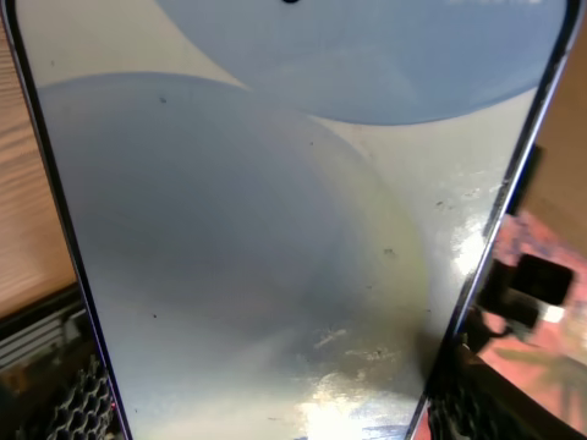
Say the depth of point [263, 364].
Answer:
8.5 cm
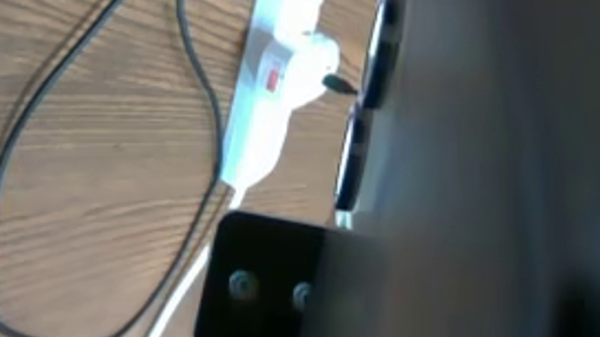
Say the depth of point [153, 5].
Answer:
43.4 cm
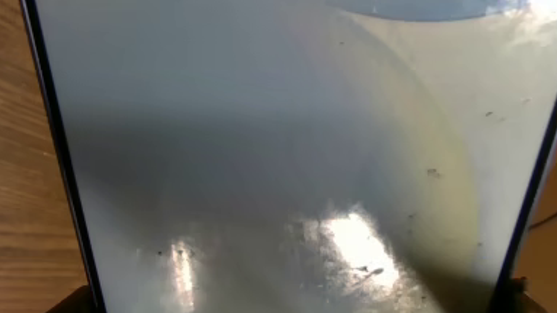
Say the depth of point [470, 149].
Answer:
6.9 cm
